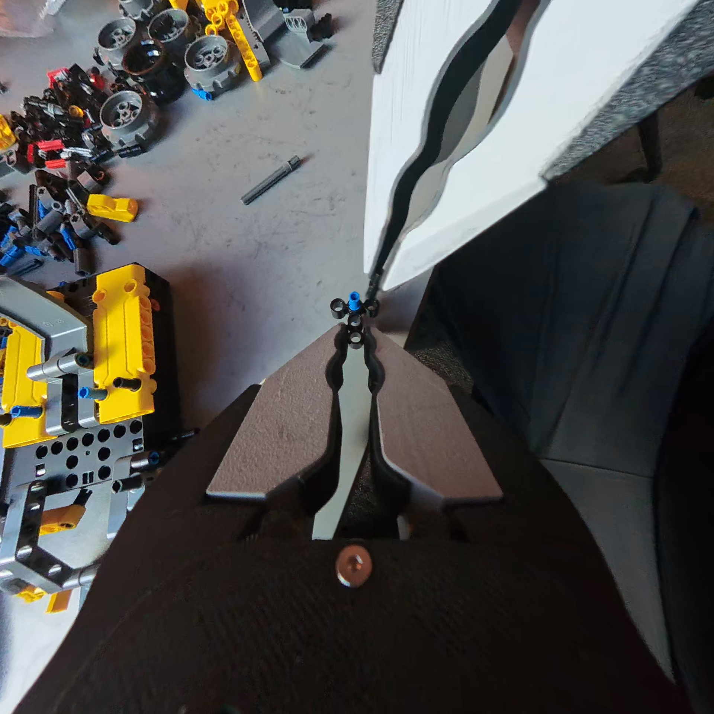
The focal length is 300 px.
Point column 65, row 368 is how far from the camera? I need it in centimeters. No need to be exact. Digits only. 13
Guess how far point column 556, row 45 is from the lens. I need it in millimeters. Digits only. 70
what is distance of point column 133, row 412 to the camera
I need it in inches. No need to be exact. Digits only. 5
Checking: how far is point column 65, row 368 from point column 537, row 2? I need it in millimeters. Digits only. 222
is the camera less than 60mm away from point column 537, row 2 no
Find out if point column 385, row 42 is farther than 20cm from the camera no
